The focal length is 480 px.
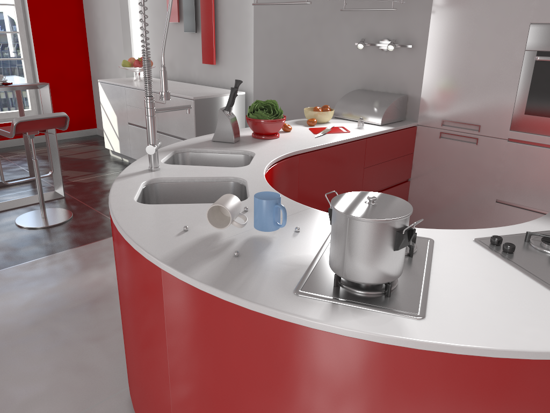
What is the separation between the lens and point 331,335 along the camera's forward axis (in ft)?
3.33

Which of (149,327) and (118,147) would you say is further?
(118,147)

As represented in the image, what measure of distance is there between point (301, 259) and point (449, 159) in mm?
2202

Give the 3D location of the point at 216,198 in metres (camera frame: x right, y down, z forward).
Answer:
(-0.25, -0.03, 2.00)

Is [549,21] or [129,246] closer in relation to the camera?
[129,246]

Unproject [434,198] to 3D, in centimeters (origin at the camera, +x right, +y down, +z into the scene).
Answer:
(110, -5, 330)

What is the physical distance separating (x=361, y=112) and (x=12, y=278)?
2452 mm

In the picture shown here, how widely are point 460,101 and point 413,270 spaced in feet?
6.98

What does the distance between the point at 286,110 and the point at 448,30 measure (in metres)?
1.52

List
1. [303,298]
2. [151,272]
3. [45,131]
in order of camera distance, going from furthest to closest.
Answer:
[45,131], [151,272], [303,298]

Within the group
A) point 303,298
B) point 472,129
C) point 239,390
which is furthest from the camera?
point 472,129

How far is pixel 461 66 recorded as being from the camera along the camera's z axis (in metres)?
2.96

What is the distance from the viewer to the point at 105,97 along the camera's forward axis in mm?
5343

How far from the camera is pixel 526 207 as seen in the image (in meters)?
2.89

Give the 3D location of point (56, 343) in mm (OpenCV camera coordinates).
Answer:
(-1066, 670, 2326)

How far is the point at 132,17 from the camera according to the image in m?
5.81

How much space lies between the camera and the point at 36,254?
3226mm

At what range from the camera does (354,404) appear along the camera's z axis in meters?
1.05

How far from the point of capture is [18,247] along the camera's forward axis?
332cm

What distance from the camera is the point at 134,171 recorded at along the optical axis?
79.7 inches

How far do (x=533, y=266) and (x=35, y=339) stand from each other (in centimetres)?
222

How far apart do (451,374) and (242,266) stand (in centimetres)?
55

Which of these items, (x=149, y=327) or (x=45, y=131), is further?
(x=45, y=131)
